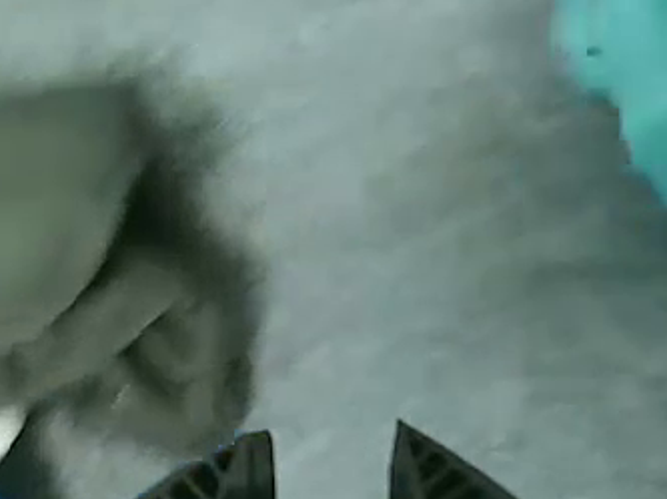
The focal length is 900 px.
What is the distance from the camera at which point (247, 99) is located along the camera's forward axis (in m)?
0.284

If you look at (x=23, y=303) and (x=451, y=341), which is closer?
(x=23, y=303)

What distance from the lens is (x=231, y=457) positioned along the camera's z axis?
0.122m

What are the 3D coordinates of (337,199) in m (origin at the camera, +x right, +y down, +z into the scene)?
(0.001, -0.015, 0.274)

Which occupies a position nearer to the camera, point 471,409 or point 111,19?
point 471,409

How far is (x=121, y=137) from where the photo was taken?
24.8 cm

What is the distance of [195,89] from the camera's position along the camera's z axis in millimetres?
287

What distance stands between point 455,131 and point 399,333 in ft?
0.205

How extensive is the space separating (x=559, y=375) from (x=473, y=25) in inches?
4.22

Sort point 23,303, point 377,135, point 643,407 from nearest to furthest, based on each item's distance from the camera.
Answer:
point 23,303 → point 643,407 → point 377,135

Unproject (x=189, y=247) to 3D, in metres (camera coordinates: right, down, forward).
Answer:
(-0.042, -0.001, 0.262)

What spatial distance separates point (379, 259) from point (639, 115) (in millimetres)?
91

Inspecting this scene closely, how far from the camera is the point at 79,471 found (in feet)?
0.893

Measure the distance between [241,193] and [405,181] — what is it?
5.1 cm

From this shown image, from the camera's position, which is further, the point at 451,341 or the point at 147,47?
the point at 147,47

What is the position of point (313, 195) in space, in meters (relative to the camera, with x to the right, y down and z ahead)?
(-0.006, -0.016, 0.275)

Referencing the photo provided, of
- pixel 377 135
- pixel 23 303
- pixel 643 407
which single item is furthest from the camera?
pixel 377 135

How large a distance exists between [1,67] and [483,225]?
0.165m

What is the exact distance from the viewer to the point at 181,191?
0.279 meters

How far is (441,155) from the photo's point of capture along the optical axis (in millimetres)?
271

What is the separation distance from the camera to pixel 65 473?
0.273 m

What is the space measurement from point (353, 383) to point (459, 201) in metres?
0.062

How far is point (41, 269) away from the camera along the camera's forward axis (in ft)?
0.738
